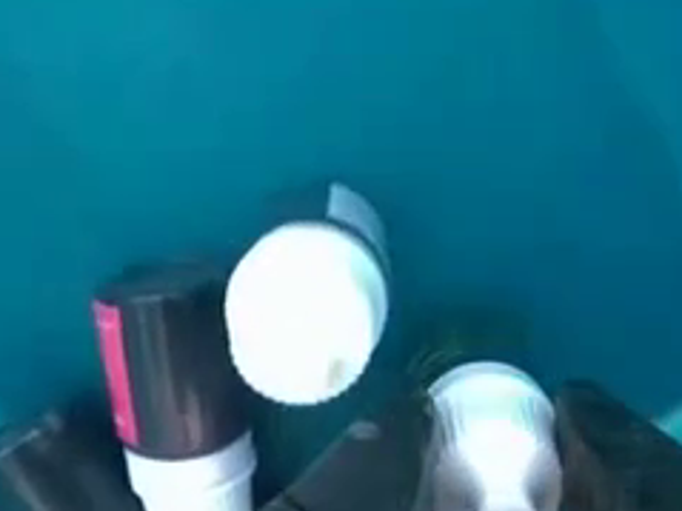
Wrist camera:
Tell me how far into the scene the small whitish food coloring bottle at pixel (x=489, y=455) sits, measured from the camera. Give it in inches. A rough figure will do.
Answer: 4 inches.
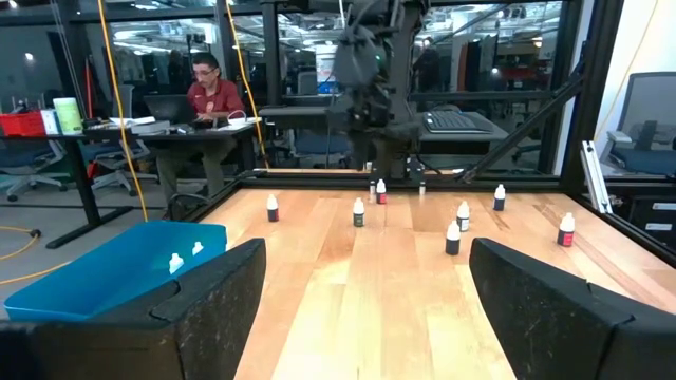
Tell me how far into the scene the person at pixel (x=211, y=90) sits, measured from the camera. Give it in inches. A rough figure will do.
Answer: 85 inches.
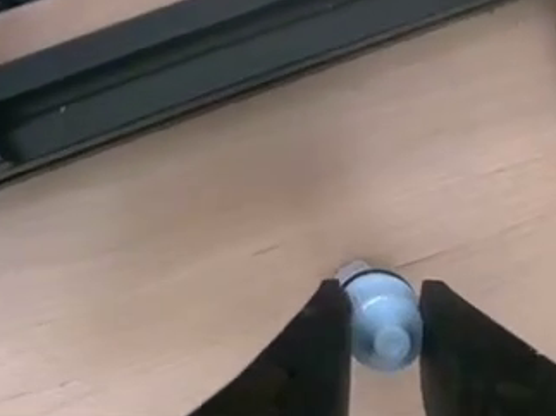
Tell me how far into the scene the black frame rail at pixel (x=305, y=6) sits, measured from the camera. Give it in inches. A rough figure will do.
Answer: 4 inches.
